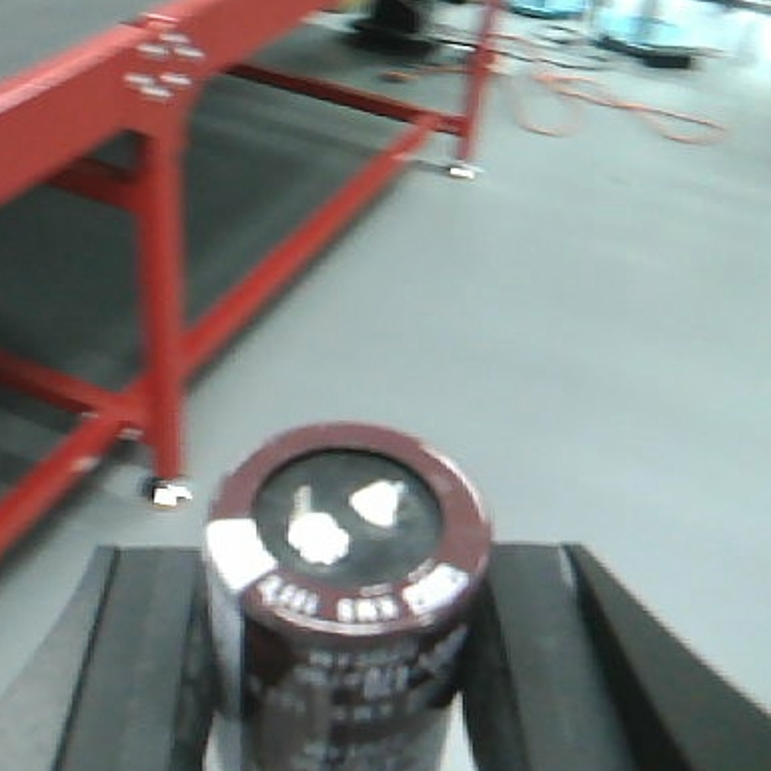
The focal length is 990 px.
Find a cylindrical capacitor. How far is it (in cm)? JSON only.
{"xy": [345, 535], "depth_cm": 11.4}
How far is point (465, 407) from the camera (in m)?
1.782
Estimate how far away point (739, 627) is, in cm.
143.4
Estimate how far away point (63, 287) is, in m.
2.025
